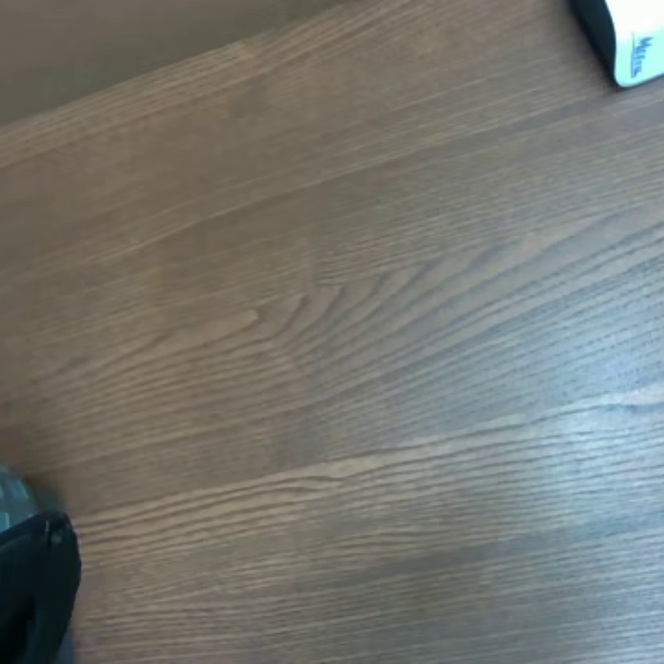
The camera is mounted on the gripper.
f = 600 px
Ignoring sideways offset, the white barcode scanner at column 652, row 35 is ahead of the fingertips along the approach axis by 36.7 cm.
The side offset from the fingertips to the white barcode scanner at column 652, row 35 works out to 17.6 cm to the right.
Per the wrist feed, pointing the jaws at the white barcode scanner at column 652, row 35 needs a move up.
